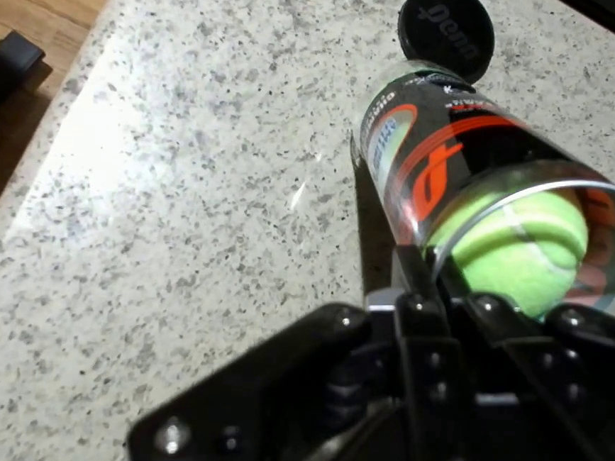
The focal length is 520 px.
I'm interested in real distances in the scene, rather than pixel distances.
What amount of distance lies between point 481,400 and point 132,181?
0.258m

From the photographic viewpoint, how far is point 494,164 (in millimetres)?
167

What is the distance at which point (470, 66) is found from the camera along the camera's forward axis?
377 mm

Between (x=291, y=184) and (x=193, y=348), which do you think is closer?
(x=193, y=348)

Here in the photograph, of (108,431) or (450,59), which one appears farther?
(450,59)

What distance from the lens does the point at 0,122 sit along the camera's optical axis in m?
1.067

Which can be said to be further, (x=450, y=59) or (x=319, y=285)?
(x=450, y=59)

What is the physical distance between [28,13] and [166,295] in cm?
109.4

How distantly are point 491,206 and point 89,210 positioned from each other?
23.1 cm

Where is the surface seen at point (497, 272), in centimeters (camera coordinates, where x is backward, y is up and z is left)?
(-16.1, -1.3, -6.0)

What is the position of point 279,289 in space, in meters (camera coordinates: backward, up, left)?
(-0.326, -0.036, 0.018)

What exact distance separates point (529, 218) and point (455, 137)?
0.141ft

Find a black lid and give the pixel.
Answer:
(446, 33)

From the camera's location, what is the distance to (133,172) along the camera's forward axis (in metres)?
0.309

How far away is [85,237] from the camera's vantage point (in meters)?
0.298

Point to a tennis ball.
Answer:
(528, 263)

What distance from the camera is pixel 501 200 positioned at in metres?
0.154

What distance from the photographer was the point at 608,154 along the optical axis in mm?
416

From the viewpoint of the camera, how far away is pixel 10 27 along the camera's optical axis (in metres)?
1.116
